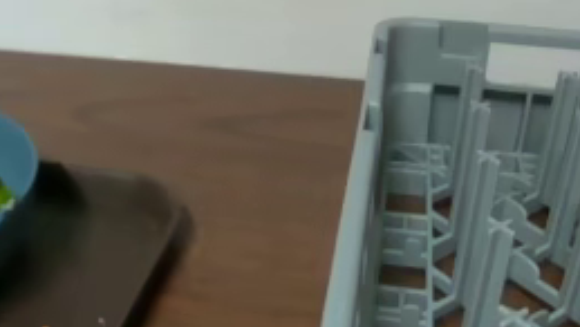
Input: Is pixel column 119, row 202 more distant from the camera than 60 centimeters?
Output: nope
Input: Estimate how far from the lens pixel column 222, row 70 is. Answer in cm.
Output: 63 centimeters
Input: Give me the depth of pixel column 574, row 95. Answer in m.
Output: 0.45 meters
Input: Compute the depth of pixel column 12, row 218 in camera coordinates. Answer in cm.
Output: 34 centimeters
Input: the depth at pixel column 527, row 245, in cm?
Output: 40 centimeters
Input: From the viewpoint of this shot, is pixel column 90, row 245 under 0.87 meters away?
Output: yep
